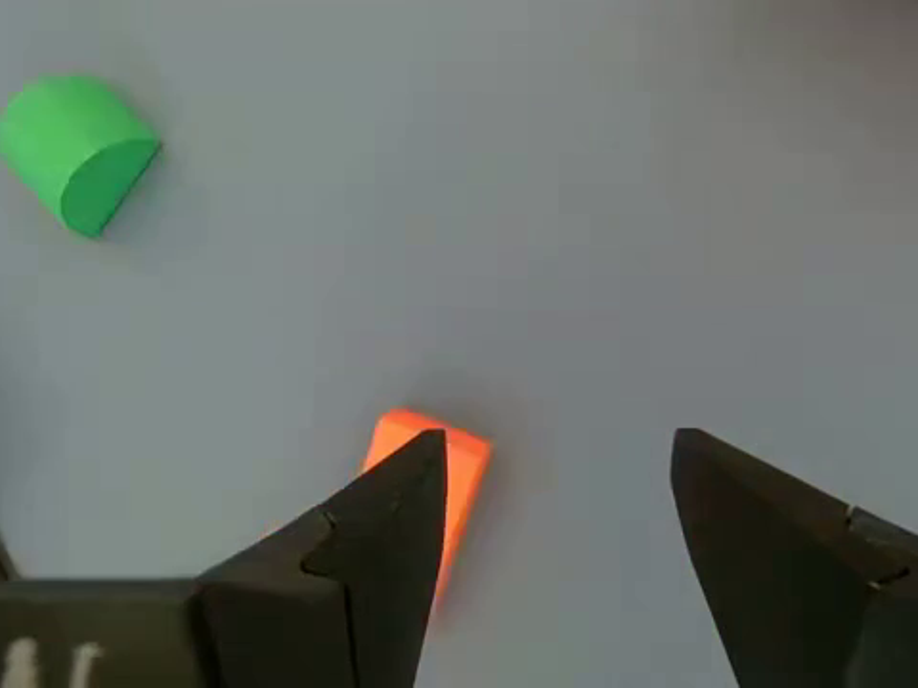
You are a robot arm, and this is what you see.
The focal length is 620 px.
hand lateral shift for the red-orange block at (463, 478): Left by 2.0 centimetres.
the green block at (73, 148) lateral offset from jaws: Left by 12.5 centimetres.
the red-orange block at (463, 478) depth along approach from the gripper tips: 4.0 centimetres.
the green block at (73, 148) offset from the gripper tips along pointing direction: 7.7 centimetres.
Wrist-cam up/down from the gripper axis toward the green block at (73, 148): Up.
